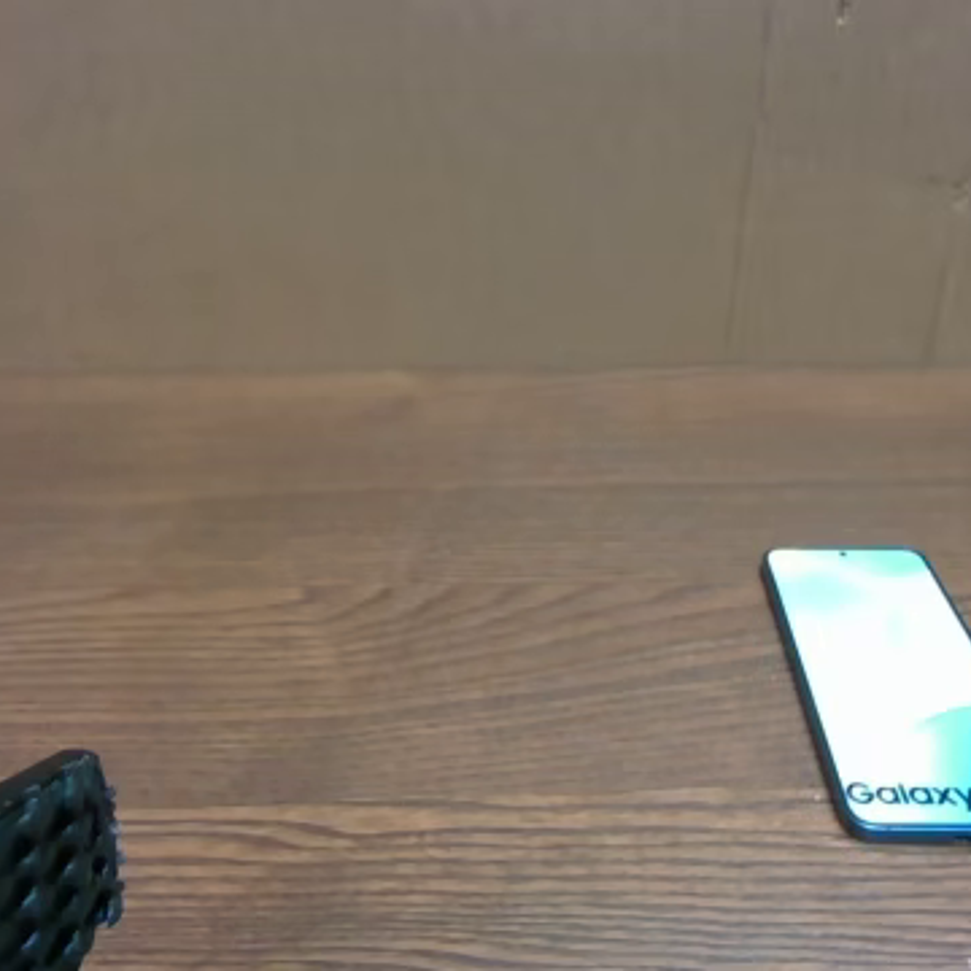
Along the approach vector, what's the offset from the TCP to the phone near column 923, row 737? 17.1 centimeters.
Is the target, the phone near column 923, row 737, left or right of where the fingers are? Right.
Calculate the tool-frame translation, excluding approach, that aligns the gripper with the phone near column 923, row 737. 13.8 centimeters to the right, then 14.6 centimeters down.
